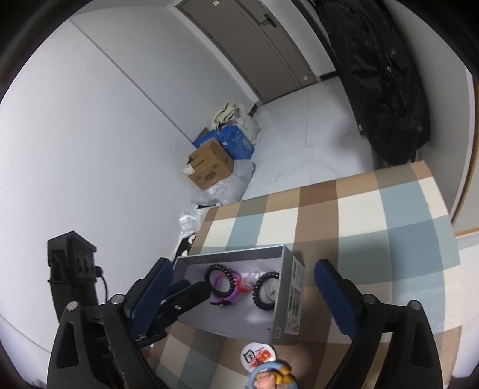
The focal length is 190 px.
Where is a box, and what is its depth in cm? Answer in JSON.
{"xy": [210, 164], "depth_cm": 110.6}
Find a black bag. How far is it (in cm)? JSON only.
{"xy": [371, 76], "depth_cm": 20.7}
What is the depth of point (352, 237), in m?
0.19
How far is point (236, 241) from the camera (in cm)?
31.0
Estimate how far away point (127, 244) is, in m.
0.86
